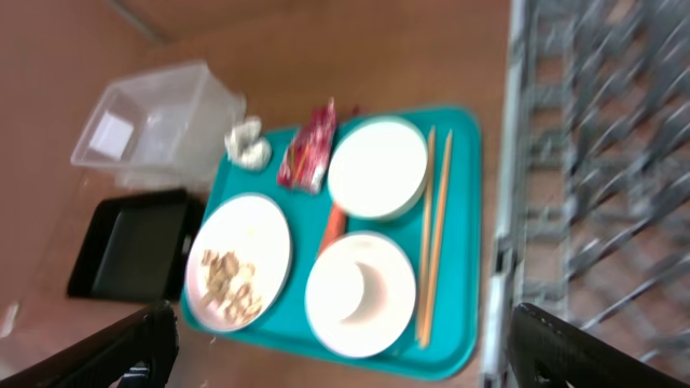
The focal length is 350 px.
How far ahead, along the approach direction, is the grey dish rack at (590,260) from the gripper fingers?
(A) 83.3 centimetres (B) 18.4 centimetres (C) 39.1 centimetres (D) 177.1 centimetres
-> (B)
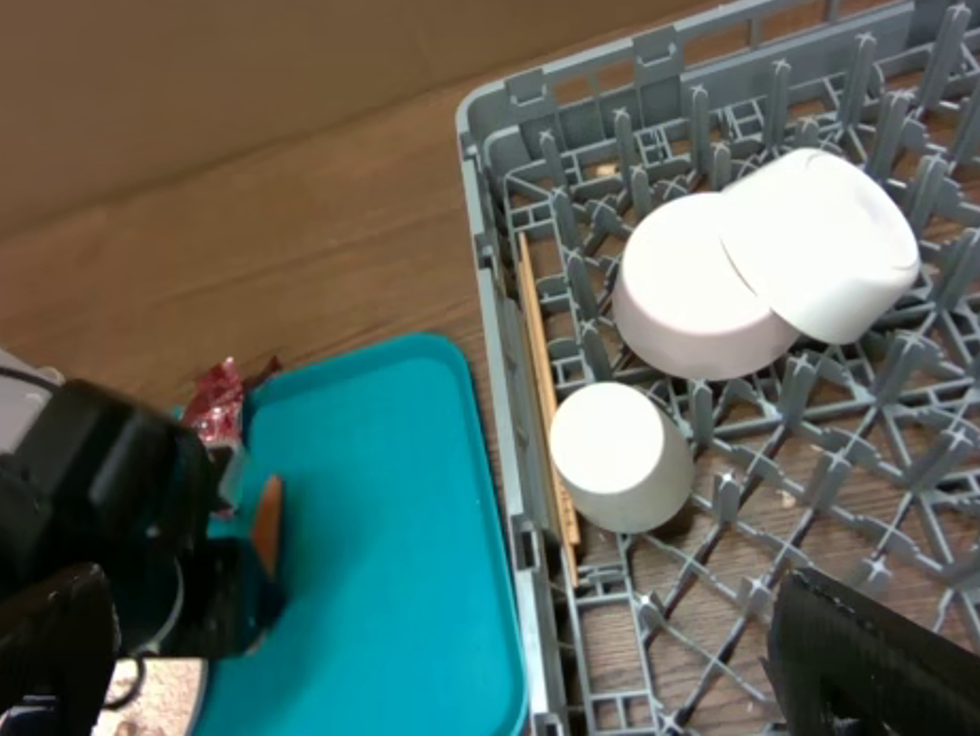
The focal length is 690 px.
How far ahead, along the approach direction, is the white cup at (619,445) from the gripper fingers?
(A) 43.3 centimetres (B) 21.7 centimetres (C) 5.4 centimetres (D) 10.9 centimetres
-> (B)
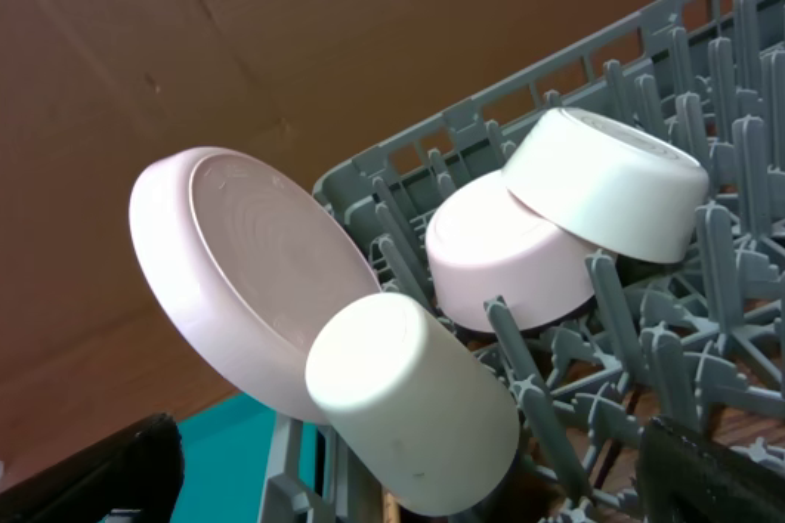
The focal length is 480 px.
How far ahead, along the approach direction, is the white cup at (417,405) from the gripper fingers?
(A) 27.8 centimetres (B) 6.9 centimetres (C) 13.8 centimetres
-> (B)
